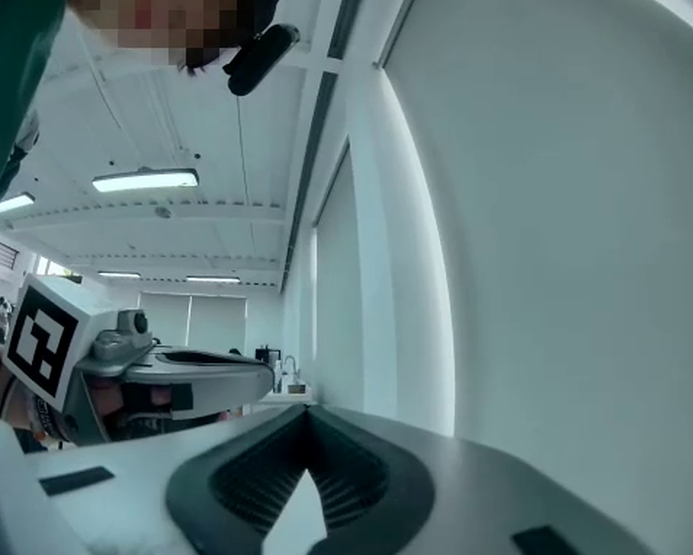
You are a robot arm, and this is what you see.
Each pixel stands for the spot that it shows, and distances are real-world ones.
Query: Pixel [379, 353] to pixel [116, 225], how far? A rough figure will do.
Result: 4.0 meters.
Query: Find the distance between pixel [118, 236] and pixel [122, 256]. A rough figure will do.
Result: 1.1 meters.
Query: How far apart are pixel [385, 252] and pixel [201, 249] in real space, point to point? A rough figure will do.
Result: 3.9 meters.
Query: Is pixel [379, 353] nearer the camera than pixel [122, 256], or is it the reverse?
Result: Pixel [379, 353].
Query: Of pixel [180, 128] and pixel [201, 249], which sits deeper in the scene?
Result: Pixel [201, 249].
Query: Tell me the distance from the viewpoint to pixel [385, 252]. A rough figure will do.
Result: 0.6 meters.
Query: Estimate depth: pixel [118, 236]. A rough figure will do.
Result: 2.5 meters.
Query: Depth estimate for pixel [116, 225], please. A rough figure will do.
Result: 2.2 meters.
